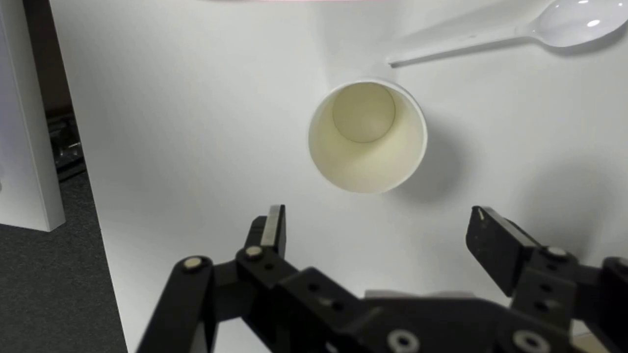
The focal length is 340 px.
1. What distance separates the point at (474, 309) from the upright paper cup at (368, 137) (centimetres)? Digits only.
23.9
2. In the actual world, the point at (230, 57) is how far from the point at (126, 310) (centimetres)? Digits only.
36.2
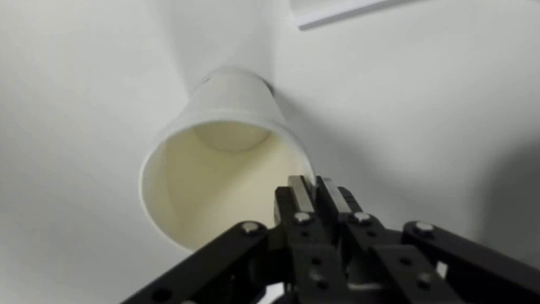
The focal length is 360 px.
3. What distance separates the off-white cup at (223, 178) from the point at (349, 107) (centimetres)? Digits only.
9.4
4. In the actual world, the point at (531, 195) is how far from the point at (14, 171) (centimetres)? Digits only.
38.1
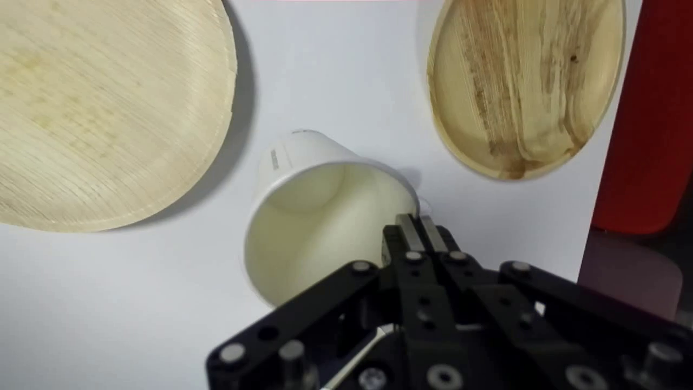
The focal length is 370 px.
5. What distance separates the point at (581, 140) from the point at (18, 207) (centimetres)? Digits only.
57.3
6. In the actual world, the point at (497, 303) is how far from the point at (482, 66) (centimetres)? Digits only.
36.0
